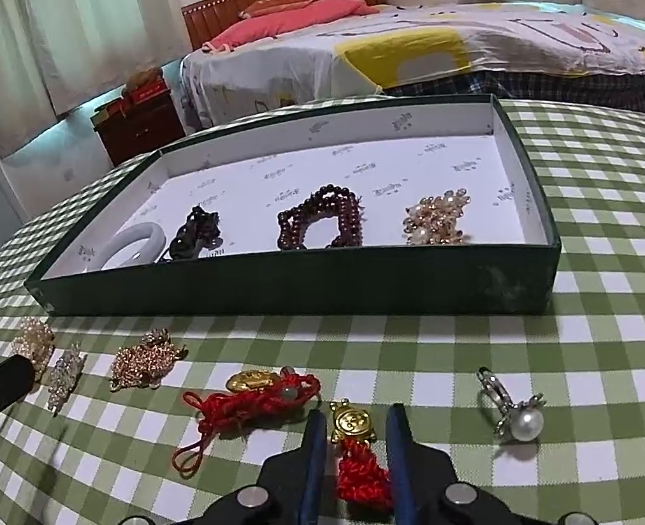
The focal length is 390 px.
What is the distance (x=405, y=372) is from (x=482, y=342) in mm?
32

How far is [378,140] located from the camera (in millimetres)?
317

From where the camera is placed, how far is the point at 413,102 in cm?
29.4

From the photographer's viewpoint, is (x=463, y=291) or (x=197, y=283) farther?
(x=197, y=283)

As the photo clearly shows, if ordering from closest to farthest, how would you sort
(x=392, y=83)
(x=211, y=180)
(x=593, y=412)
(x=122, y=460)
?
(x=593, y=412), (x=122, y=460), (x=211, y=180), (x=392, y=83)

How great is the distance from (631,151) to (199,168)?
1.312ft

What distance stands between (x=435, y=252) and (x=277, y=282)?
6.7cm

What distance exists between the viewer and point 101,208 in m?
0.308

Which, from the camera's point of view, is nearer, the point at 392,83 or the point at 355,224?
the point at 355,224

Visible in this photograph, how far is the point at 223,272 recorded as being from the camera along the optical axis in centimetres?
16.7

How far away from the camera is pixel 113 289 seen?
19.7 cm

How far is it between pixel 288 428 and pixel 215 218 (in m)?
0.175

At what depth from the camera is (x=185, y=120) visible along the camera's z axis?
7.352ft

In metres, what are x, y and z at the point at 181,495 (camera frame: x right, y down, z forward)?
(-0.053, 0.081, 0.116)

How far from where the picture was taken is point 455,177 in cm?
24.0

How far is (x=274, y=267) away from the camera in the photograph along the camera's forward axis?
0.158 m

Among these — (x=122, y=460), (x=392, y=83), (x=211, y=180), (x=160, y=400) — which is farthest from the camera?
(x=392, y=83)

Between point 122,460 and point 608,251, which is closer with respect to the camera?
point 122,460

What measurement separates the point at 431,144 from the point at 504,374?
21.3 centimetres

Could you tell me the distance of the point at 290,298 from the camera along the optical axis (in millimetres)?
169

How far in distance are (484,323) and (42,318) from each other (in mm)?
308

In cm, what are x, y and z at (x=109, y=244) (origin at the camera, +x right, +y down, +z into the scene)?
(-17.2, -2.1, 28.4)

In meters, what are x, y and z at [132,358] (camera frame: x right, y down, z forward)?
(-0.094, 0.044, 0.172)
